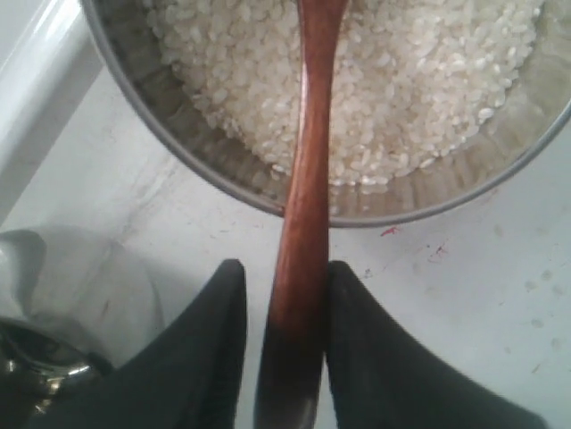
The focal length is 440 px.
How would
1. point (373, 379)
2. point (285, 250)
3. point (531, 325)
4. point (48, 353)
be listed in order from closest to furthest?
point (373, 379), point (285, 250), point (48, 353), point (531, 325)

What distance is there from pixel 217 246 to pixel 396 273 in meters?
0.085

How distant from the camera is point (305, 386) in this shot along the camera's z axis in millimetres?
101

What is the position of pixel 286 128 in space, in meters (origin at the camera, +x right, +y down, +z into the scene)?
(0.001, -0.018, 0.120)

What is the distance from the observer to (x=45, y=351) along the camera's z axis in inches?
6.18

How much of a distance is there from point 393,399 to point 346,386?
0.091 feet

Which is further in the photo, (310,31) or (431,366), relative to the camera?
(310,31)

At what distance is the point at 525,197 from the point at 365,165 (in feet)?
0.408

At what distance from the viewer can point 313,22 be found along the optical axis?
111 millimetres

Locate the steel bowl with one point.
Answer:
(178,152)

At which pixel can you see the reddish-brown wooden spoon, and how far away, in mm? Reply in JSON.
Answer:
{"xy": [308, 179], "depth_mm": 104}

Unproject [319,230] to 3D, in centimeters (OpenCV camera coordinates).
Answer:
(0.8, 0.8, 10.3)

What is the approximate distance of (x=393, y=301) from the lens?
206 mm

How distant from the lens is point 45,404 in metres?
0.151

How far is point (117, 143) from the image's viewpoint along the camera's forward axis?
16.7 centimetres

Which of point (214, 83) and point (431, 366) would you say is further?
point (214, 83)

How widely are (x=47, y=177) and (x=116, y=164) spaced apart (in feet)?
0.079

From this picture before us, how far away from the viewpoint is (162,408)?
0.196ft

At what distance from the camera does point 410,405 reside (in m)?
0.061
